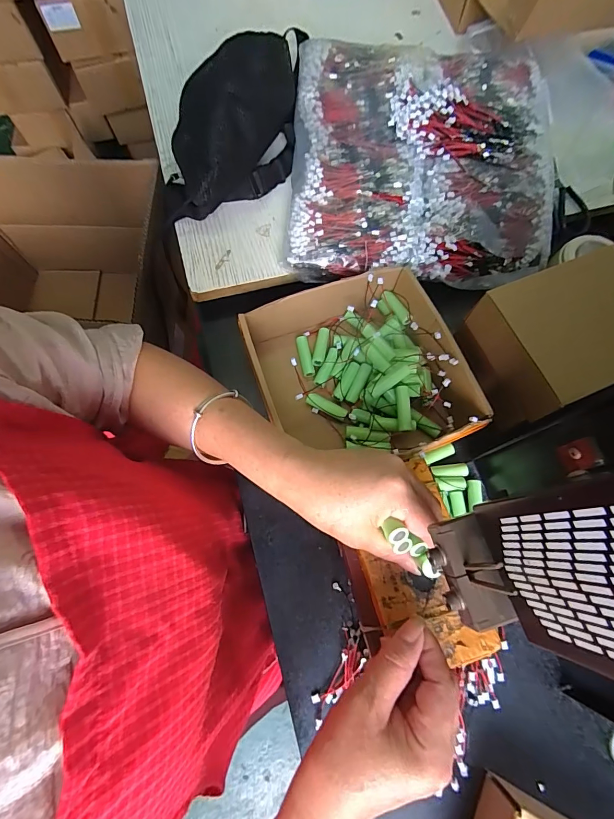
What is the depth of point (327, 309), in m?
0.382
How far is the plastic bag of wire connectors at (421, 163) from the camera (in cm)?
48.0
